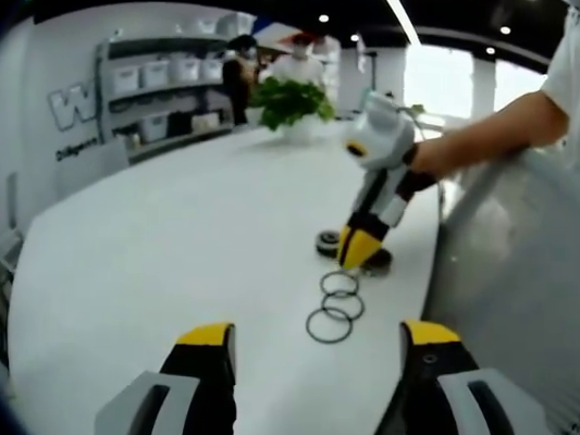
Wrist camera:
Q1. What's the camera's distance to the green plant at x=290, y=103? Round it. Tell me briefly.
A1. Around 83 centimetres.

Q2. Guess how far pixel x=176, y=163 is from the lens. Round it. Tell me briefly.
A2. Around 82 centimetres.

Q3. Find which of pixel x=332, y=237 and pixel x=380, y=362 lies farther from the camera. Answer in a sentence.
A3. Pixel x=332, y=237 sits farther back.

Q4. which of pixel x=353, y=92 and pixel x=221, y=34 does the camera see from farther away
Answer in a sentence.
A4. Pixel x=353, y=92 is further away.

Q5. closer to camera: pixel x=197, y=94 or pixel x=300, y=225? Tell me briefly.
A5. Should be pixel x=300, y=225.

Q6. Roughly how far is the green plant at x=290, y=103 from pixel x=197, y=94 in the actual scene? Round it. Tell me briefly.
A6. Around 229 centimetres.

